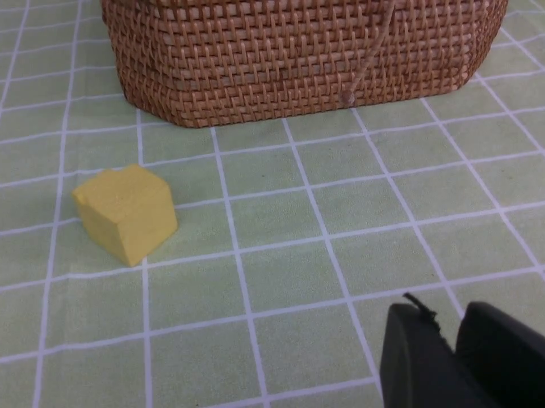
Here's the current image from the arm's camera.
Note to self: check how much farther the spot at (x=135, y=88) is from the camera than the yellow foam cube at pixel (x=124, y=213).
[A] 68 mm
[B] 149 mm
[C] 45 mm
[D] 100 mm
Answer:
[D]
Note to self: check how much farther the spot at (x=128, y=146) is from the camera than the spot at (x=104, y=194).
[A] 79 mm
[B] 153 mm
Answer:
[A]
Note to self: check how much farther the basket at pixel (x=300, y=57) is from the camera than the spot at (x=311, y=342).
[A] 39 mm
[B] 84 mm
[C] 19 mm
Answer:
[B]
Please report the distance between the lens and the spot at (x=376, y=143).
[A] 324 mm
[B] 79 mm
[C] 160 mm
[D] 656 mm
Answer:
[A]
What depth does the camera see the spot at (x=271, y=174) at?
[A] 172 mm
[B] 305 mm
Answer:
[B]
Where along the depth axis is the spot at (x=384, y=182), counting from the camera?
[A] 165 mm
[B] 300 mm
Answer:
[B]
